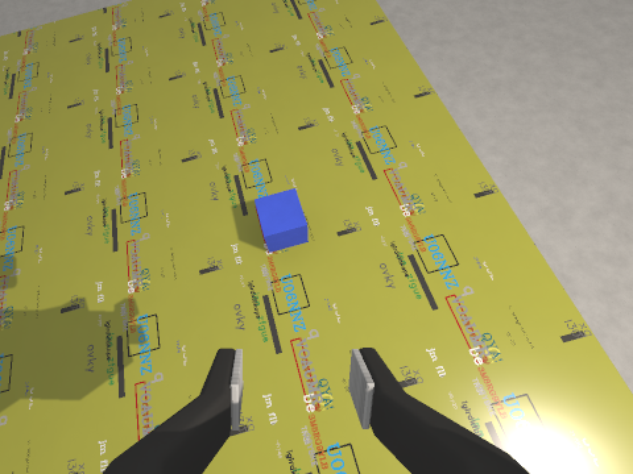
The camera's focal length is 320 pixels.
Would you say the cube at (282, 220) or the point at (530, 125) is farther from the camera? point at (530, 125)
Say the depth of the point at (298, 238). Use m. 0.356
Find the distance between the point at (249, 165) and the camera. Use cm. 41.5
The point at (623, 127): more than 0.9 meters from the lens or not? yes
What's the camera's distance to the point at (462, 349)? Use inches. 13.0
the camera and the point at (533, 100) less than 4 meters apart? yes
